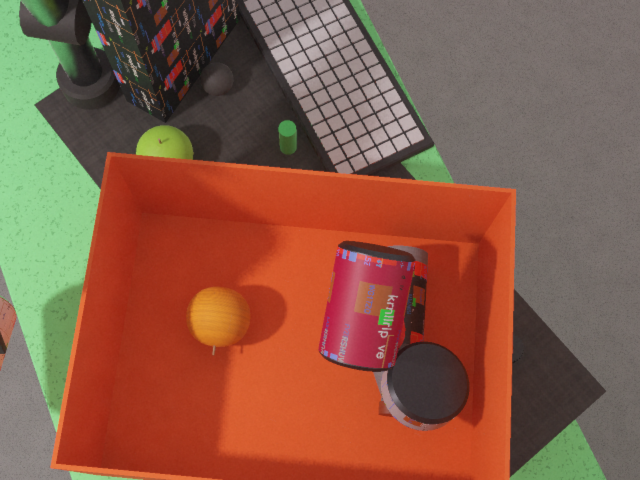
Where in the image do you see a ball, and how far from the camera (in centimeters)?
(216, 79), 100.5 centimeters

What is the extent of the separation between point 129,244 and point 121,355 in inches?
4.84

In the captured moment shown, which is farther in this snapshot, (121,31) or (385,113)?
(385,113)

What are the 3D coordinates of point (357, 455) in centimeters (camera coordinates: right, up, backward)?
(4.0, -23.1, -91.1)

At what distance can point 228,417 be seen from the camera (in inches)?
36.25

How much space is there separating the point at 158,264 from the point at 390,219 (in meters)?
0.27

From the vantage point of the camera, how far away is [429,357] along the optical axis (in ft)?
2.80

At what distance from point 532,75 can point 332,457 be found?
1394 mm

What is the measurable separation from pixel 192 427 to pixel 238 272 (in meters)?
0.18

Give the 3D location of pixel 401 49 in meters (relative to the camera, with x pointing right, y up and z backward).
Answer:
(0.198, 0.463, -2.066)

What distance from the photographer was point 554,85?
6.702 feet

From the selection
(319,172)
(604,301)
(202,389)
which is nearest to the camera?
(319,172)

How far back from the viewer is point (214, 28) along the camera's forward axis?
3.318 feet

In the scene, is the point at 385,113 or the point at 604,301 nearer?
the point at 385,113

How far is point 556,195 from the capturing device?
1958 mm

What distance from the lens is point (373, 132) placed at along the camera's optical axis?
100.9 centimetres

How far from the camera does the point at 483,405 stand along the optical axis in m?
0.87

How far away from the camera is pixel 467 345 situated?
949 mm
